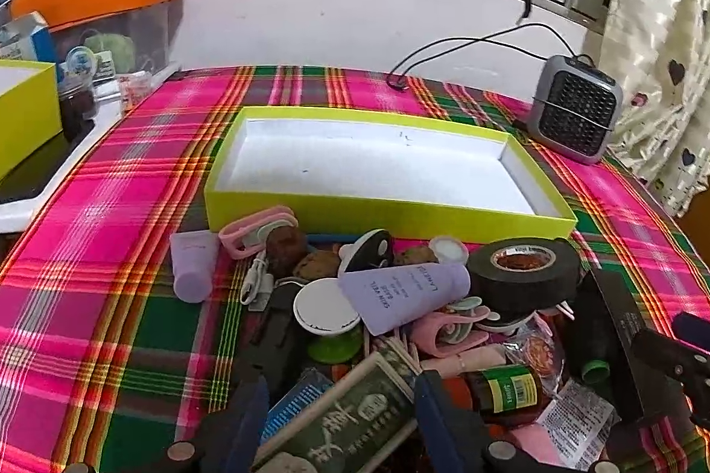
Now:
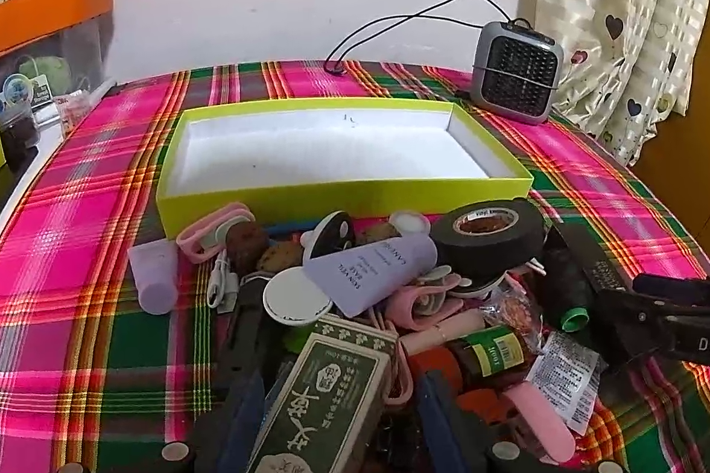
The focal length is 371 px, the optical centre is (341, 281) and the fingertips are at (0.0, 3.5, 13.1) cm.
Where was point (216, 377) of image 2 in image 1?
[236, 371]
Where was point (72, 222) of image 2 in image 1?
[119, 200]
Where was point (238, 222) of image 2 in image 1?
[281, 226]
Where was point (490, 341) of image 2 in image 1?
[507, 379]
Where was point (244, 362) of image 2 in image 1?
[265, 362]
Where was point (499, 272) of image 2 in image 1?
[528, 311]
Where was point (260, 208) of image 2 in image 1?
[305, 214]
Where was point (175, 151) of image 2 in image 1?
[229, 146]
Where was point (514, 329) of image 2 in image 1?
[533, 370]
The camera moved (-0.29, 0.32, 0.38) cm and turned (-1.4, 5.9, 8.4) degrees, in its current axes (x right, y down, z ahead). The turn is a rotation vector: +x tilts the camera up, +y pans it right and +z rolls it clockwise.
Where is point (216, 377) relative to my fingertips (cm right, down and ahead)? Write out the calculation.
In image 1: (236, 371)
Lens distortion: small
With the camera's turn undone = (236, 371) rotated by (1.4, -5.9, -8.4) degrees = (209, 382)
Shift in x = 209 - 216 = -7 px, too small to triangulate
Estimated depth ≈ 15.6 cm
Right of the camera ≈ -5.6 cm
Down from the camera ≈ 4.3 cm
From the fingertips = (right, down, depth) - fingertips = (-5.6, 4.3, 15.6) - (0.0, 3.5, 13.1) = (-5.6, 0.8, 2.5) cm
Between the fingers? no
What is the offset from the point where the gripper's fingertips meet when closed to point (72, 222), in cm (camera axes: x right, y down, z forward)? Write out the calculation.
In image 1: (119, 200)
Lens distortion: too large to triangulate
Estimated depth ≈ 23.9 cm
Right of the camera ≈ -21.7 cm
Down from the camera ≈ -4.7 cm
From the fingertips = (right, down, depth) - fingertips = (-21.7, -4.7, 23.9) - (0.0, 3.5, 13.1) = (-21.7, -8.2, 10.8) cm
Between the fingers? no
